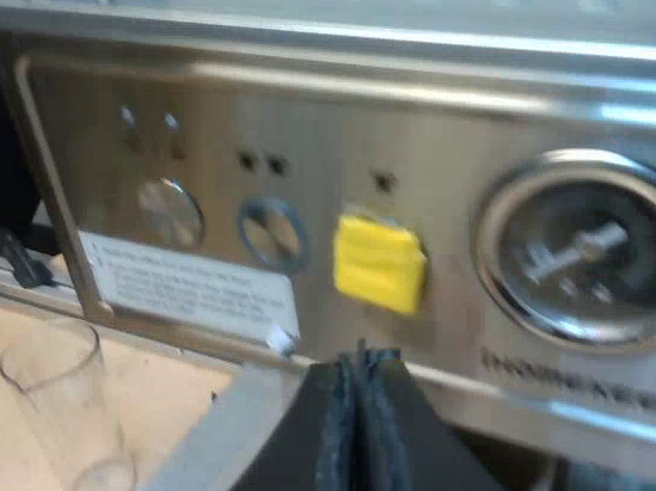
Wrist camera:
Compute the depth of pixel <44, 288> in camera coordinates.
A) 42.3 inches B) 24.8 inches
B
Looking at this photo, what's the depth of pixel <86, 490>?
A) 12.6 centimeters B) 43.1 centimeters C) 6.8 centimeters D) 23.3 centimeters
B
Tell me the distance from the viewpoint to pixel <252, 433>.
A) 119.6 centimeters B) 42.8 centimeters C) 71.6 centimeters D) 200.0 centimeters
B
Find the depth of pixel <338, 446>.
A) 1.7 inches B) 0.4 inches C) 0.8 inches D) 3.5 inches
D
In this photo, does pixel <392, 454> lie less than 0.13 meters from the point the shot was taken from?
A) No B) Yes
B
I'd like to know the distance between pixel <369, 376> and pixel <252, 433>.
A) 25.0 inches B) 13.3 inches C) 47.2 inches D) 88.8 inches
B
